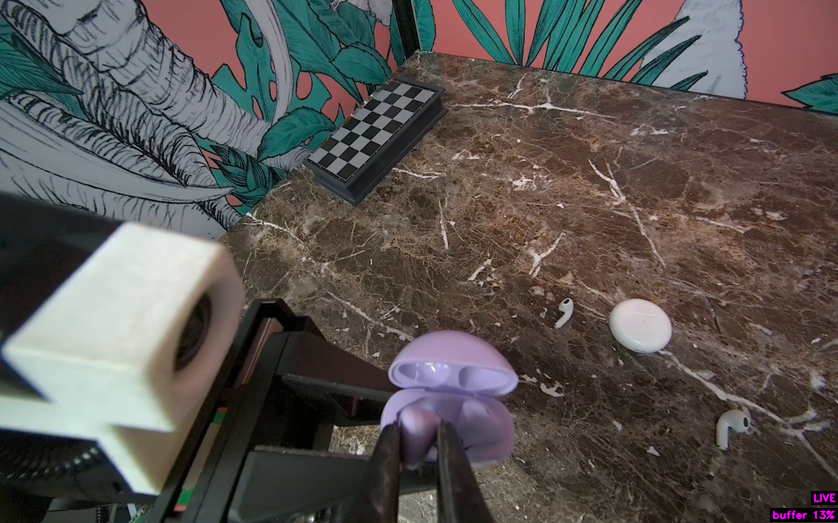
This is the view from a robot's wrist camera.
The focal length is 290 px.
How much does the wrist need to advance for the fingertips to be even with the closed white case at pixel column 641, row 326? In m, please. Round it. 0.16m.
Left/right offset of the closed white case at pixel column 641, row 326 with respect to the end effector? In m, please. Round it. Right by 0.22m.
